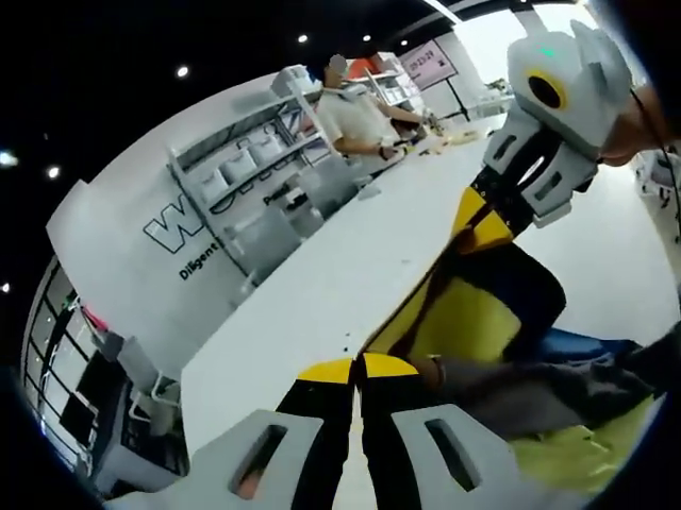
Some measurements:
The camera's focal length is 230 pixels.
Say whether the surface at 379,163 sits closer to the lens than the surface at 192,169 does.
yes

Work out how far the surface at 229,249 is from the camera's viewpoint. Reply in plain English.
From the viewpoint of this photo, the surface at 229,249 is 1.85 m away.

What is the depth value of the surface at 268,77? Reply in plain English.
From the lens, the surface at 268,77 is about 2.42 m away.

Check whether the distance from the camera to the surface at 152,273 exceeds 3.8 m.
no

